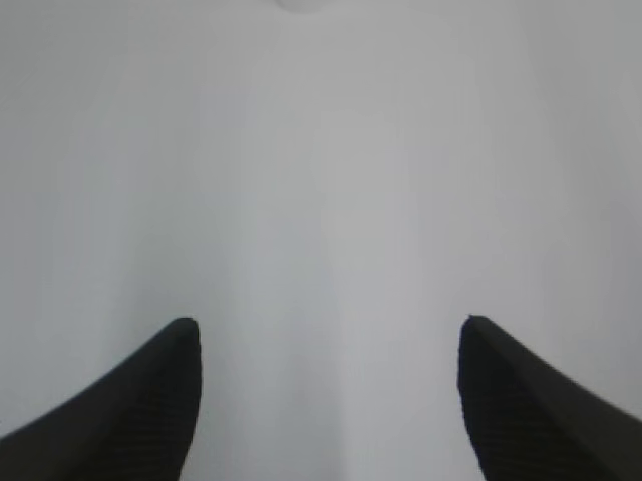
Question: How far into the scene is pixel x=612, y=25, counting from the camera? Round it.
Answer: 48 cm.

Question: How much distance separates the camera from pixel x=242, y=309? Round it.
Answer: 34 cm.

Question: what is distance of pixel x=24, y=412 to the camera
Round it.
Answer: 30 cm.

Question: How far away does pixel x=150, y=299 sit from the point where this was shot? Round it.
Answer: 34 cm.

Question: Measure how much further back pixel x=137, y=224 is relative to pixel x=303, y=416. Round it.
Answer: 6 cm.

